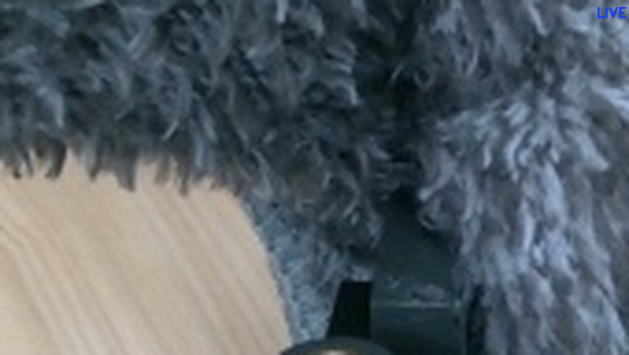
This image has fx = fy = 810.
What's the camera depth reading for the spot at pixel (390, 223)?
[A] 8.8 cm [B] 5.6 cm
[A] 8.8 cm
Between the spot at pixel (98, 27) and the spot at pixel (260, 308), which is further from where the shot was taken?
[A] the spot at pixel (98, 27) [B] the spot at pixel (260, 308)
[B] the spot at pixel (260, 308)
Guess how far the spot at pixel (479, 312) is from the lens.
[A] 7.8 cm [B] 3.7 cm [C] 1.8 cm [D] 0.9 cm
[A] 7.8 cm
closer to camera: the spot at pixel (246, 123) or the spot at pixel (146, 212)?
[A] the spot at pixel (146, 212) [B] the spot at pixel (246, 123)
[B] the spot at pixel (246, 123)
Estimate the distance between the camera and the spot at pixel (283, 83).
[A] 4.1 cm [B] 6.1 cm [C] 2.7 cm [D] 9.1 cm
[D] 9.1 cm
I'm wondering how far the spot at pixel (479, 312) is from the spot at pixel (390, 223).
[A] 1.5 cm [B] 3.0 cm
[A] 1.5 cm
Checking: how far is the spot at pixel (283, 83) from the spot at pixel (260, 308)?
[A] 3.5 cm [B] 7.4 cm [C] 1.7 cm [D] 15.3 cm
[D] 15.3 cm
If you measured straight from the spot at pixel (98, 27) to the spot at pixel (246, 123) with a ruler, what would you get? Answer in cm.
1.8 cm.
